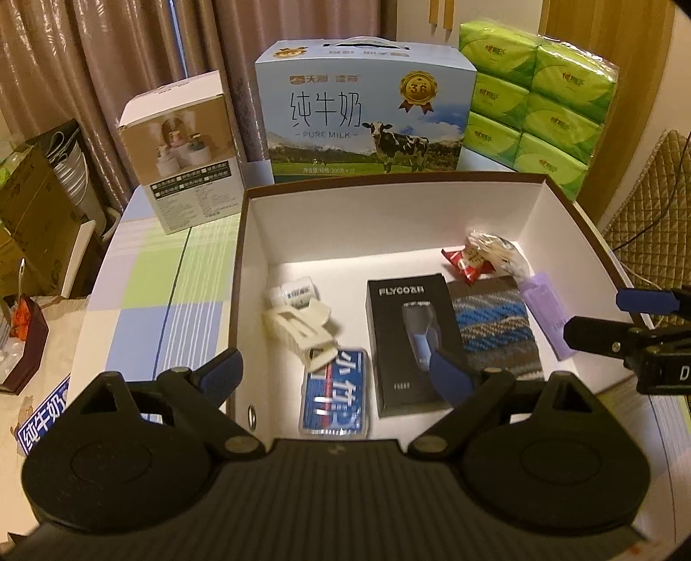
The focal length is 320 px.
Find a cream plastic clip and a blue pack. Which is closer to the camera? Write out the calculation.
Cream plastic clip: at (302, 327), depth ≈ 29.1 cm
Blue pack: at (334, 398), depth ≈ 25.4 cm
Comparison: 25.4 < 29.1
Closer to the camera: blue pack
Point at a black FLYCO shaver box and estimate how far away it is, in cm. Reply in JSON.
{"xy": [408, 340], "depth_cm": 26.9}
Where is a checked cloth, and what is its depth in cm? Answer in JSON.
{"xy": [159, 294], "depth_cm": 36.0}
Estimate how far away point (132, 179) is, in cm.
125.2
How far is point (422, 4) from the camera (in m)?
0.696
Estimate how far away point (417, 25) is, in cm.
78.8
